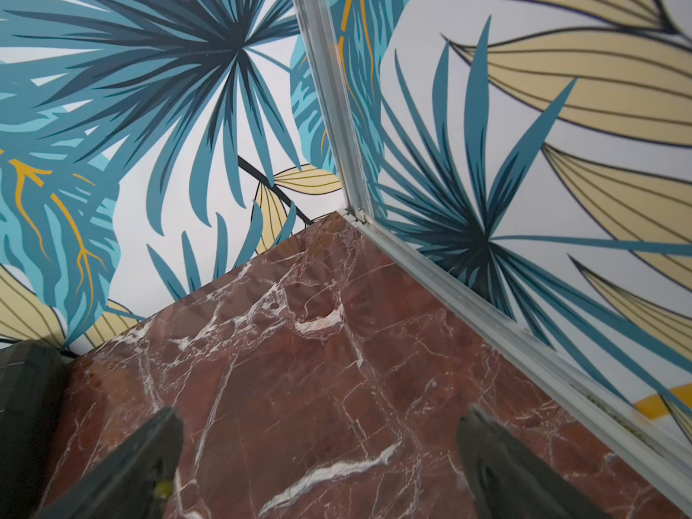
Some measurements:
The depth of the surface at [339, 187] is 55 centimeters.
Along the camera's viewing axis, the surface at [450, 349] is 31 centimeters out.
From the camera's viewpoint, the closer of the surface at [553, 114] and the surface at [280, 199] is the surface at [553, 114].
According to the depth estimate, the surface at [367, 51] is 35 centimeters from the camera.
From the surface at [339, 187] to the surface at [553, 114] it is 37 centimeters.
